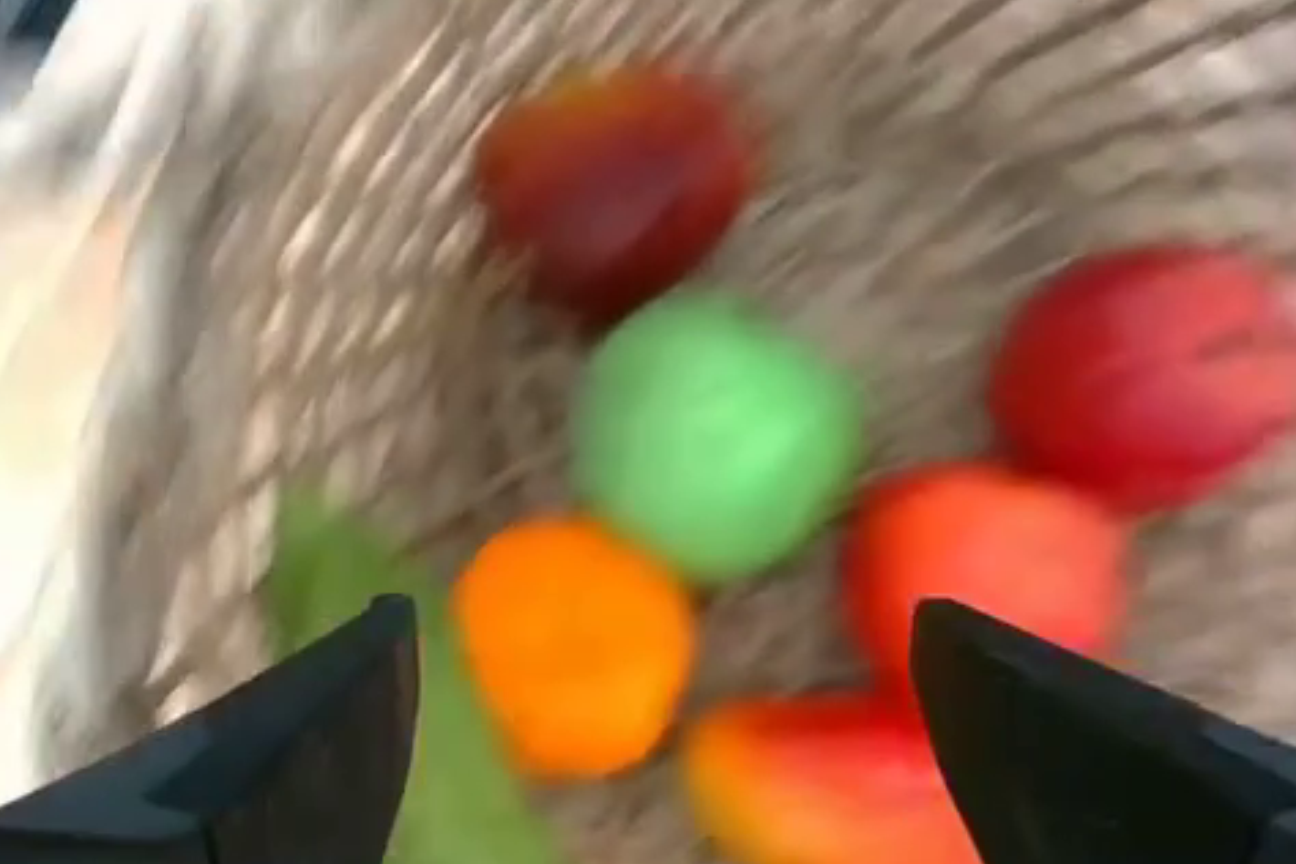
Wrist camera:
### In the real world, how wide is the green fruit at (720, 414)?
77 millimetres

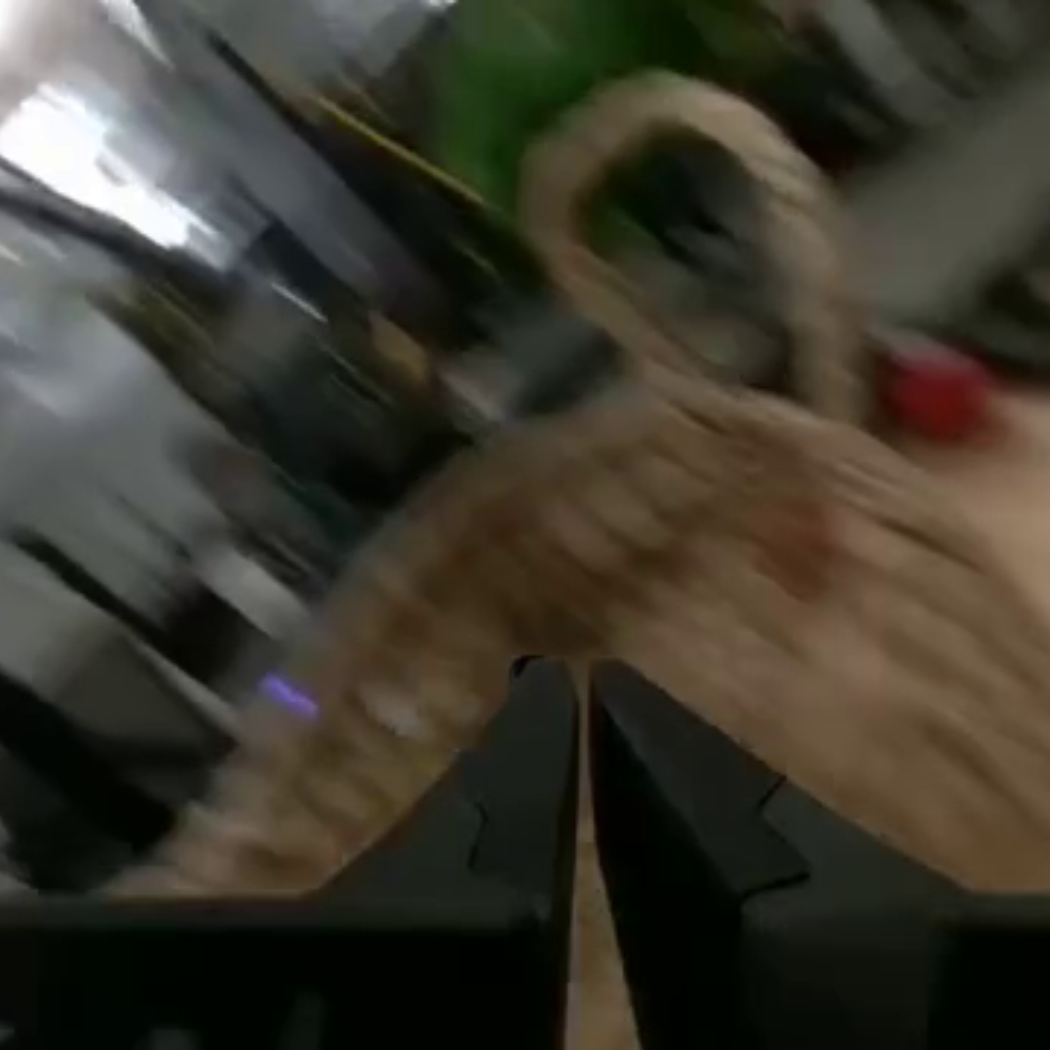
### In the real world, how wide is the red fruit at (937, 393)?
68 millimetres

